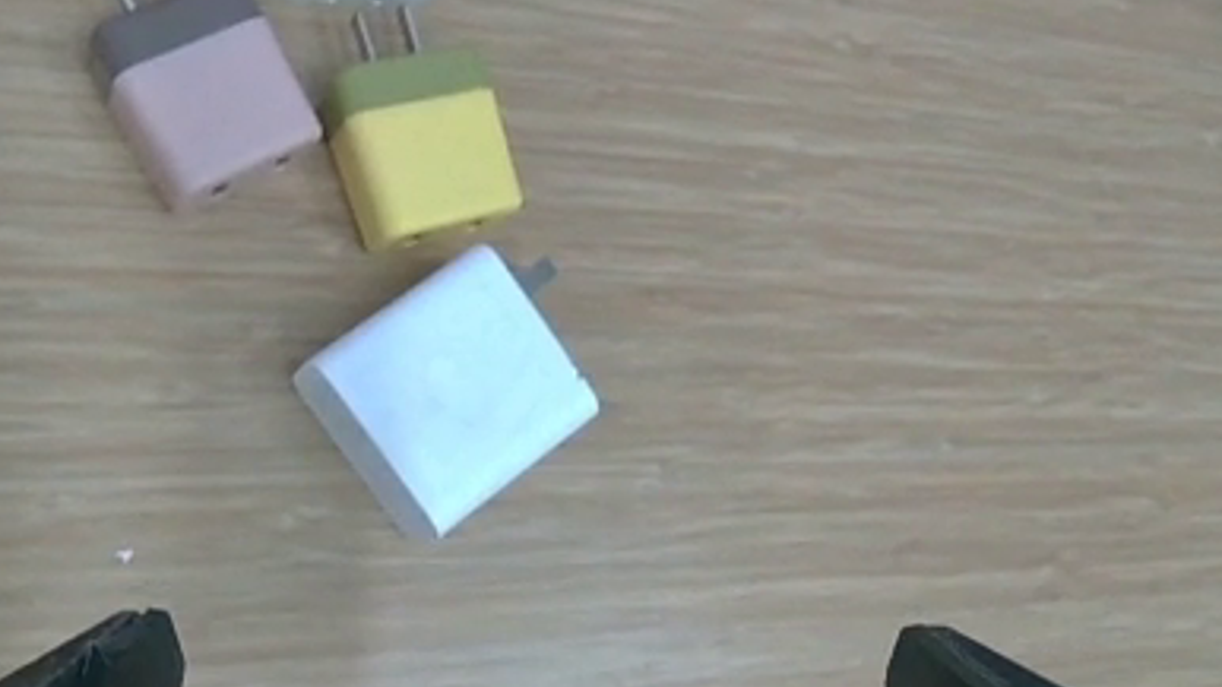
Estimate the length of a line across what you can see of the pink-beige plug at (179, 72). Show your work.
Real span: about 4.3 cm
Edge pixels: (112, 109), (268, 25)
Span in the image = sqrt((268 - 112)^2 + (109 - 25)^2) = 177 px
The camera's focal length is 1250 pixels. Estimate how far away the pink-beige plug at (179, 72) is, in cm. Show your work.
Distance = focal length * real span / span in the image = 1250 * 4.3 / 177 = 30.4 cm
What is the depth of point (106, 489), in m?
0.303
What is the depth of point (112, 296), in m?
0.308
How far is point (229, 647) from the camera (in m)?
0.311
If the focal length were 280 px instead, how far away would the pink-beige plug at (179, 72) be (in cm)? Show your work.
Distance = focal length * real span / span in the image = 280 * 4.3 / 177 = 6.8 cm
